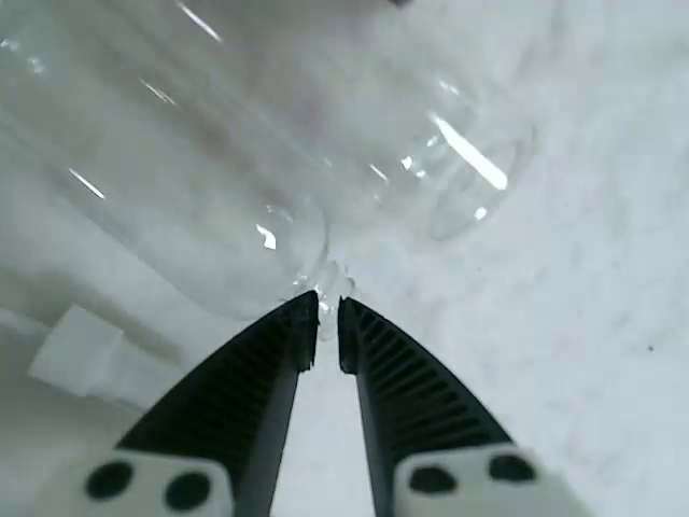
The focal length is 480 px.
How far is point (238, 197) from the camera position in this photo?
152 millimetres

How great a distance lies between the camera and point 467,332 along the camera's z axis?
168 millimetres

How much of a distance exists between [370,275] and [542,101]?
2.96 inches

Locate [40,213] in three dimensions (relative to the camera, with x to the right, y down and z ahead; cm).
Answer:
(-10.1, -1.4, 15.6)

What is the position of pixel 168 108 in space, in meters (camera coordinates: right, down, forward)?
(-0.056, -0.045, 0.145)

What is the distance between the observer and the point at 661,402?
7.42 inches

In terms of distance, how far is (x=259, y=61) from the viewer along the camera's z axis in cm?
14.2

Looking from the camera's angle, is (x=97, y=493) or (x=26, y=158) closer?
(x=97, y=493)

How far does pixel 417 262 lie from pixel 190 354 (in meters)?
0.084

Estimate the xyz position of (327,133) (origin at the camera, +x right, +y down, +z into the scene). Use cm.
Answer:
(-0.8, -3.8, 14.8)

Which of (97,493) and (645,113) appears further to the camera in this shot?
(645,113)

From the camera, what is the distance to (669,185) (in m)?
0.151

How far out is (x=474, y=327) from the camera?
168 mm

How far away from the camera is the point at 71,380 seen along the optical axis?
0.164m

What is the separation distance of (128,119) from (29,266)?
2.43 inches

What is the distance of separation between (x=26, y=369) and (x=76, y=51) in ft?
0.355

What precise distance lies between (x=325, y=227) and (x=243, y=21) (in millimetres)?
64

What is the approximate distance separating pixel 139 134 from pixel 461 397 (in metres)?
0.118

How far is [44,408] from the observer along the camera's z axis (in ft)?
0.564

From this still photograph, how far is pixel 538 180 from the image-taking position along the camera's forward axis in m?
0.154
